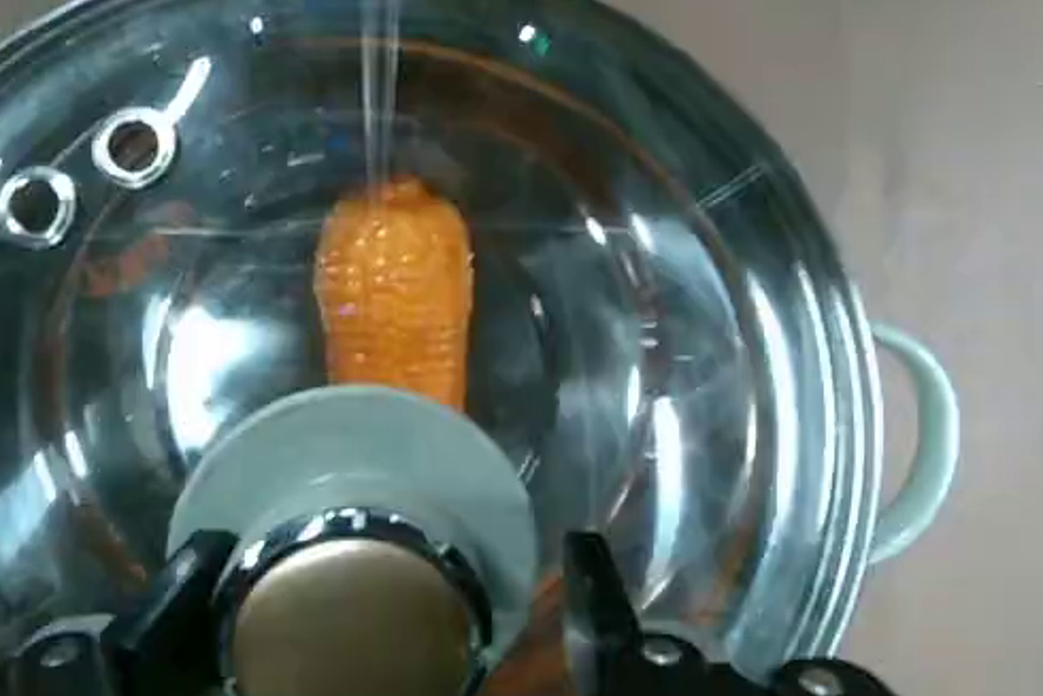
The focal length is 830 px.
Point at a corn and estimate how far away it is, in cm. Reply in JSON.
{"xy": [394, 258], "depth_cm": 22.8}
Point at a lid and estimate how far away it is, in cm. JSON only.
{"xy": [88, 264], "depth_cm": 21.3}
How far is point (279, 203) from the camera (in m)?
0.244
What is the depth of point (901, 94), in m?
0.313
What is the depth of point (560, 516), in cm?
23.0
